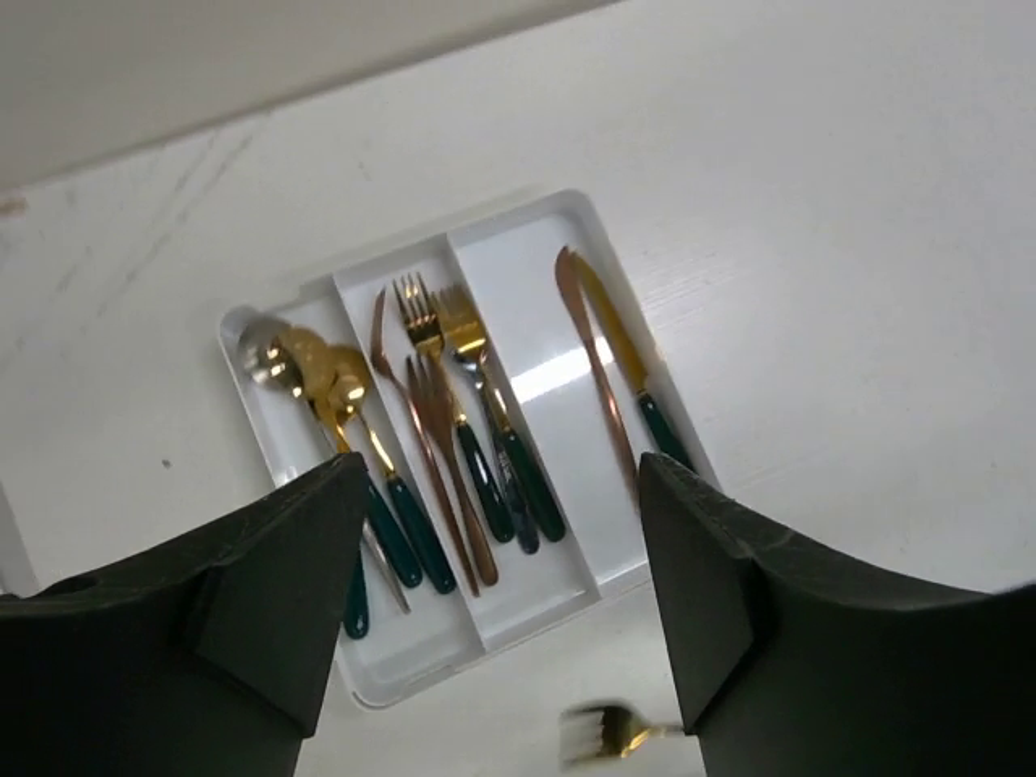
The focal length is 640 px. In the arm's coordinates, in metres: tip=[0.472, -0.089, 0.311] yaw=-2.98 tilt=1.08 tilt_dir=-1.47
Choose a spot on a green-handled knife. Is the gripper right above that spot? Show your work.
Green-handled knife: at (624, 352)
Spot straight below the gripper: (463, 501)
Offset right in the image ~ 0.114 m
Offset up in the image ~ 0.106 m
Image right, in the arm's axes = (cos(yaw), sin(yaw)) = (cos(-2.98), sin(-2.98)) = (-0.987, -0.161)
Image up, in the arm's axes = (-sin(yaw), cos(yaw)) = (0.161, -0.987)
Move = offset right * image right + offset up * image up = 0.114 * (-0.987, -0.161) + 0.106 * (0.161, -0.987) = (-0.095, -0.123) m
Goal = tip + move = (0.472, -0.089) + (-0.095, -0.123) = (0.377, -0.212) m
Length of the move = sqrt((-0.095)**2 + (-0.123)**2) = 0.155 m
Lined up (within 0.02 m)? 0.155 >= 0.02, so no
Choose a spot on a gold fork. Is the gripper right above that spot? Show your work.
Gold fork: at (599, 732)
Spot straight below the gripper: (463, 501)
Offset right in the image ~ 0.094 m
Offset up in the image ~ -0.154 m
Image right, in the arm's axes = (cos(yaw), sin(yaw)) = (cos(-2.98), sin(-2.98)) = (-0.987, -0.161)
Image up, in the arm's axes = (-sin(yaw), cos(yaw)) = (0.161, -0.987)
Move = offset right * image right + offset up * image up = 0.094 * (-0.987, -0.161) + (-0.154) * (0.161, -0.987) = (-0.118, 0.137) m
Goal = tip + move = (0.472, -0.089) + (-0.118, 0.137) = (0.354, 0.048) m
Length of the move = sqrt((-0.118)**2 + 0.137**2) = 0.181 m
Lined up (within 0.02 m)? 0.181 >= 0.02, so no
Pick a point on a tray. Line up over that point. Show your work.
Tray: at (502, 254)
Spot straight below the gripper: (463, 501)
Offset right in the image ~ 0.026 m
Offset up in the image ~ 0.176 m
Image right, in the arm's axes = (cos(yaw), sin(yaw)) = (cos(-2.98), sin(-2.98)) = (-0.987, -0.161)
Image up, in the arm's axes = (-sin(yaw), cos(yaw)) = (0.161, -0.987)
Move = offset right * image right + offset up * image up = 0.026 * (-0.987, -0.161) + 0.176 * (0.161, -0.987) = (0.003, -0.178) m
Goal = tip + move = (0.472, -0.089) + (0.003, -0.178) = (0.475, -0.267) m
Length of the move = sqrt(0.003**2 + (-0.178)**2) = 0.178 m
Lined up already (within 0.02 m)? 0.178 >= 0.02, so no
